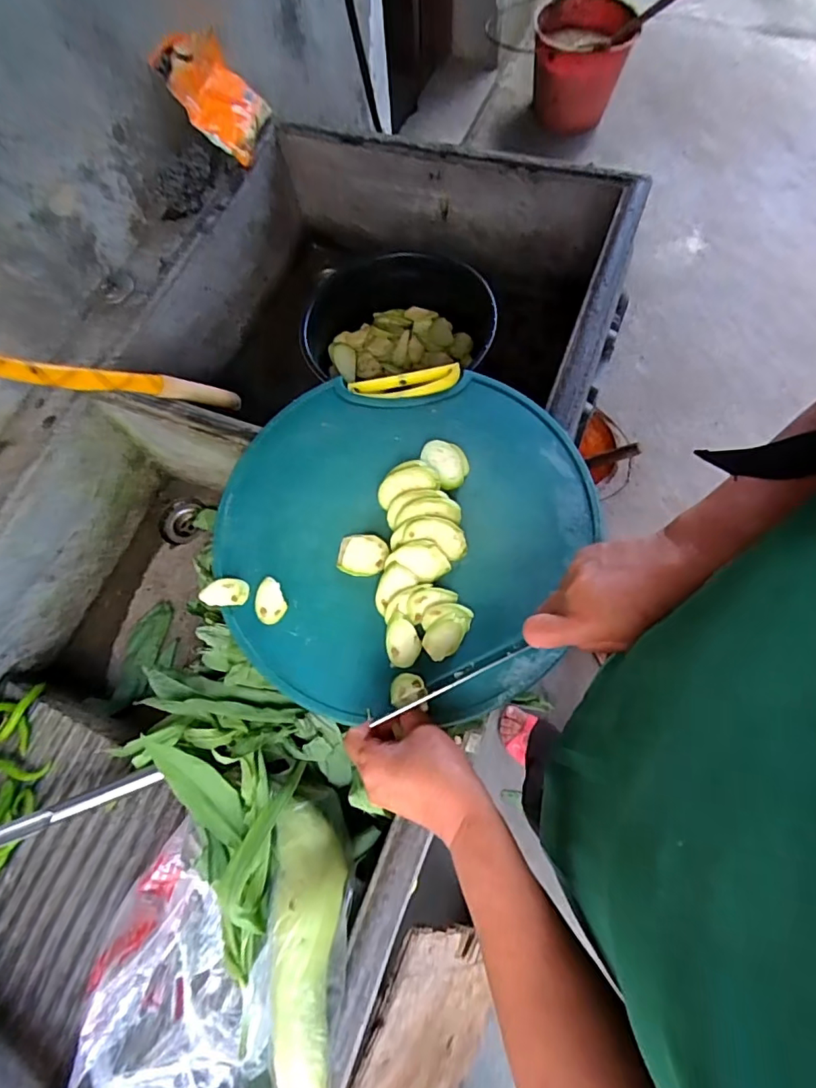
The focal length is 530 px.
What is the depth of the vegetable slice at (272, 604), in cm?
47.5
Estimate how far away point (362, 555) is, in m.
0.47
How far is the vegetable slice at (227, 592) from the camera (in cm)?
48.6
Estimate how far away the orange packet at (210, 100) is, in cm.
69.8
